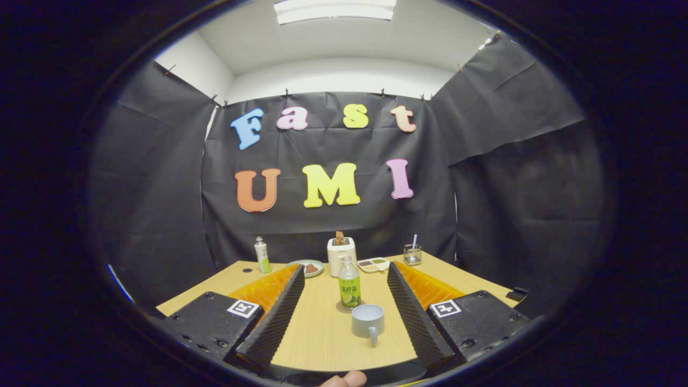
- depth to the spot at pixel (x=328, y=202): 40.7 inches
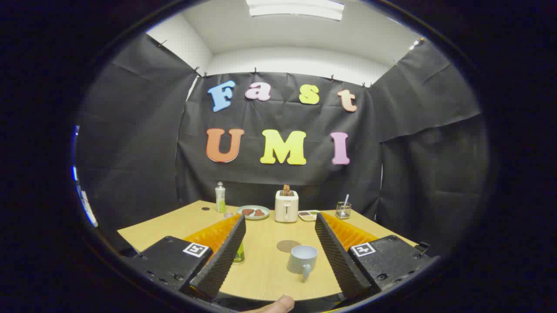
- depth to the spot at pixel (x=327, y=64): 48.0 inches
